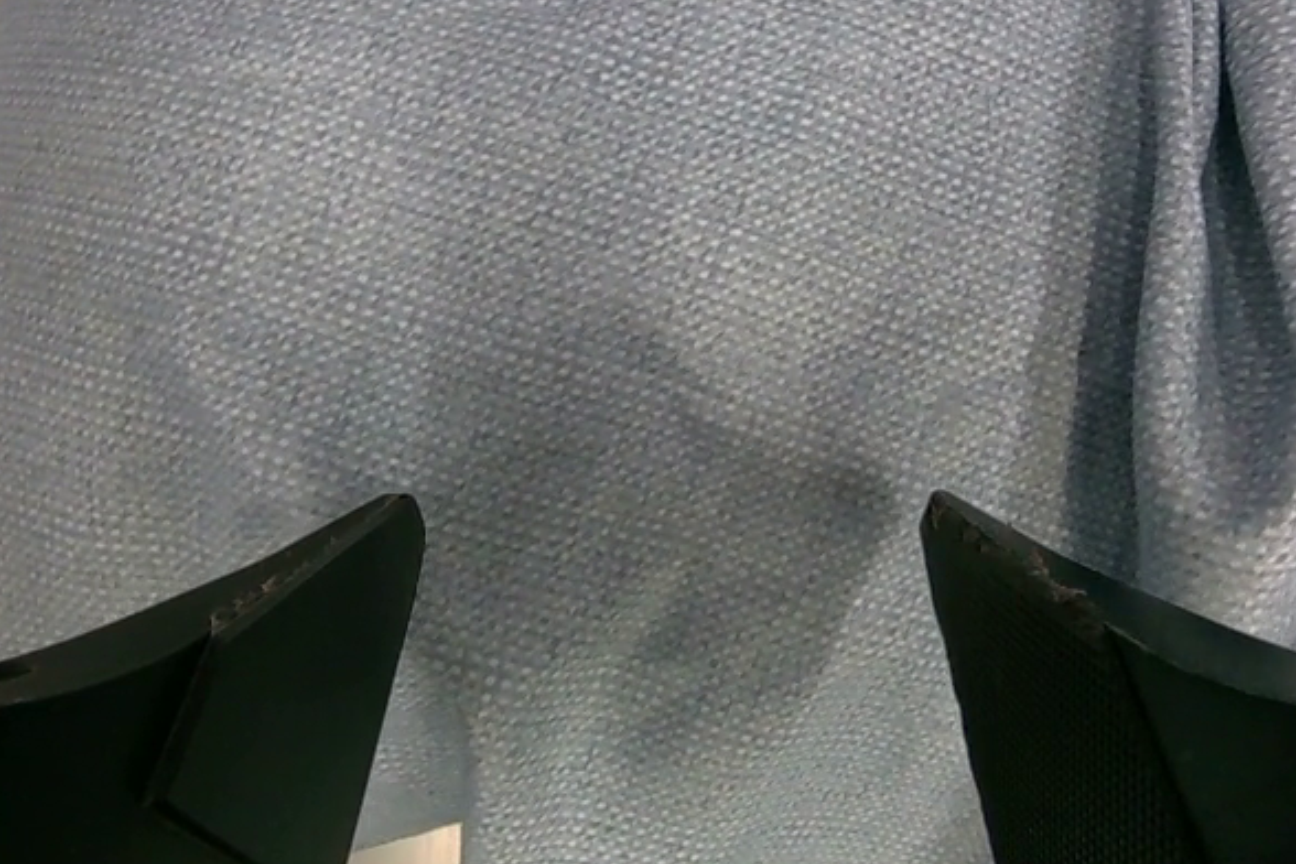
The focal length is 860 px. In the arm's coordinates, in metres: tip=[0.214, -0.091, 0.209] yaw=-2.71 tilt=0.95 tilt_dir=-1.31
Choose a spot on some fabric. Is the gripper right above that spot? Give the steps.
Fabric: pixel (668, 225)
Where the gripper would land: (657, 513)
Offset right in the image: about 0.001 m
Offset up in the image: about 0.050 m
Image right, in the arm's axes = (cos(yaw), sin(yaw)) = (cos(-2.71), sin(-2.71)) = (-0.908, -0.418)
Image up, in the arm's axes = (-sin(yaw), cos(yaw)) = (0.418, -0.908)
Move = offset right * image right + offset up * image up = 0.001 * (-0.908, -0.418) + 0.050 * (0.418, -0.908) = (0.020, -0.046) m
Goal = tip + move = (0.214, -0.091) + (0.020, -0.046) = (0.234, -0.137) m
Length of the move = sqrt(0.020^2 + (-0.046)^2) = 0.050 m
Lined up (within 0.02 m)? 0.050 >= 0.02, so no
